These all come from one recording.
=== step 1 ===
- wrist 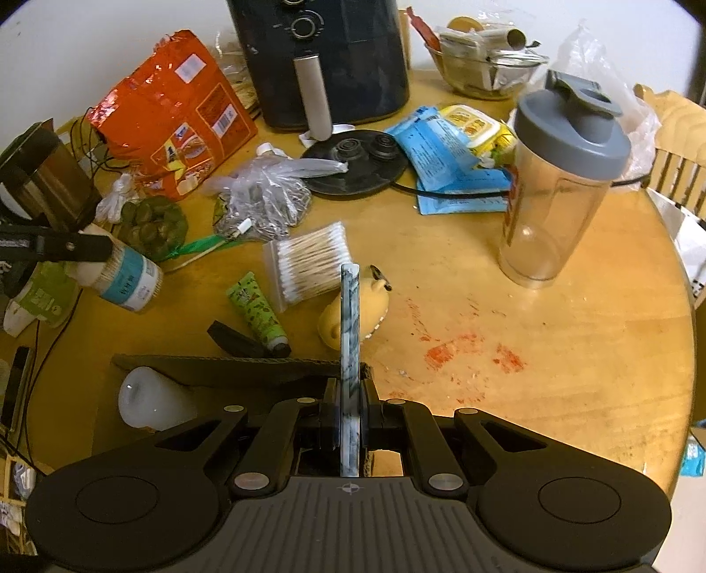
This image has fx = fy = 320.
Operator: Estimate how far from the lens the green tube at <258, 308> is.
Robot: Somewhere near 31.2 cm.
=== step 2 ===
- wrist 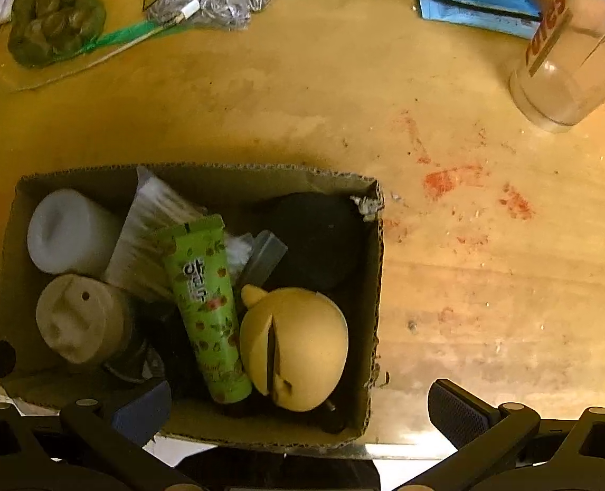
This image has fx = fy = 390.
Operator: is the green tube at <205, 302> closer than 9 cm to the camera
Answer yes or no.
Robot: No
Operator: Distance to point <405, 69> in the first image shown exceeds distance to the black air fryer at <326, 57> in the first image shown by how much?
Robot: About 6.0 cm further away.
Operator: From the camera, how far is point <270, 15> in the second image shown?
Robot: It's about 32.0 cm away.
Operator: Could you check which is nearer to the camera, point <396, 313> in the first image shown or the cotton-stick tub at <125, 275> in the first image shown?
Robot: The cotton-stick tub at <125, 275> in the first image shown, by the look of it.
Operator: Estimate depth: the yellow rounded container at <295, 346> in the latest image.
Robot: It's 16.8 cm away.
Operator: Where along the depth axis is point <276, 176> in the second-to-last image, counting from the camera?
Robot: 36.8 cm.
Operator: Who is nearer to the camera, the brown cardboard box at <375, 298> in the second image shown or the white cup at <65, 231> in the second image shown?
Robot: the brown cardboard box
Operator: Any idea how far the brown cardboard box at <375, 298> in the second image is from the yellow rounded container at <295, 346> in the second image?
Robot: Around 4.7 cm.
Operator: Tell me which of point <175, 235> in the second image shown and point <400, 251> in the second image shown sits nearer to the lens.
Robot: Going with point <175, 235> in the second image shown.
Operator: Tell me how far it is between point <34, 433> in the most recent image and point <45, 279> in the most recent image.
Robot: 20.9 cm
